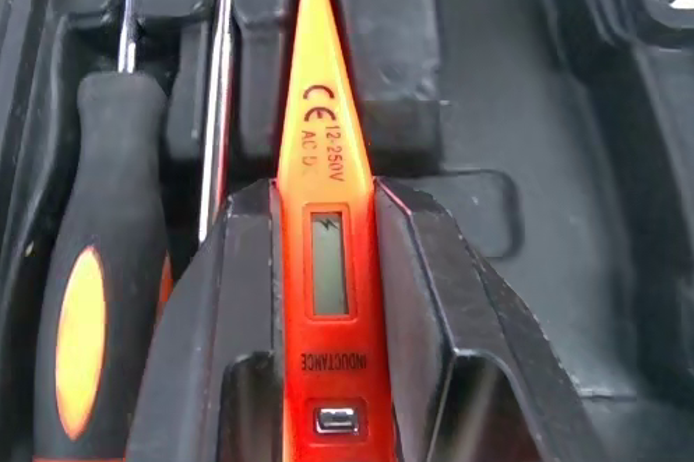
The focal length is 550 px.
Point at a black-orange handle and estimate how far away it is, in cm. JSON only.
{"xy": [91, 309], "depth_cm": 9.5}
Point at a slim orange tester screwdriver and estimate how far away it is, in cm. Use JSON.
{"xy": [314, 152], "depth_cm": 9.4}
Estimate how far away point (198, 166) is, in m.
0.111
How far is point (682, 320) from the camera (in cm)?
9.2
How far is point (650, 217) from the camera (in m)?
0.102
